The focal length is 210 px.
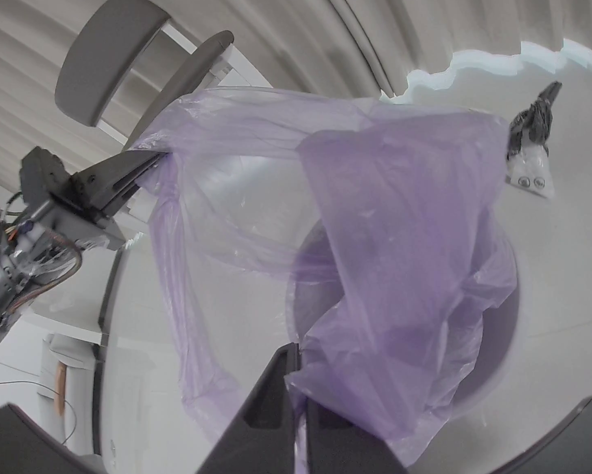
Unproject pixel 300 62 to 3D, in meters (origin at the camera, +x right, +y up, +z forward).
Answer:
(0.014, 0.515, 0.515)

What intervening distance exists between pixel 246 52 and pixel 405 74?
488 millimetres

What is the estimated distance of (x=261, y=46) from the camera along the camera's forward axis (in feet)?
1.651

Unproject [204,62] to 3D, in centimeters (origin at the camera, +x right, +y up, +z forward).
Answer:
(-12.9, 24.6, 23.1)

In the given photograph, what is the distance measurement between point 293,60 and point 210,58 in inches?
15.65

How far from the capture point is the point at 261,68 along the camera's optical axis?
55.3cm

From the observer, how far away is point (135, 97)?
56.8 cm

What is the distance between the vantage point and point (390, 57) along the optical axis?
0.433 metres

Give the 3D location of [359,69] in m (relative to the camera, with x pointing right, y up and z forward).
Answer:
(0.183, 0.481, 0.493)

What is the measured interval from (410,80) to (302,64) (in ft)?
1.164

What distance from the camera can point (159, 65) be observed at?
50.9cm

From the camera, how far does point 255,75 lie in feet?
0.949

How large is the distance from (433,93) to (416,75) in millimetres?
117

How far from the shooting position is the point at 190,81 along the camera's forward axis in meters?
0.239

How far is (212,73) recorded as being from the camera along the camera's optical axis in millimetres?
255

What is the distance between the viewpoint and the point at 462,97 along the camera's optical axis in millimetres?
409
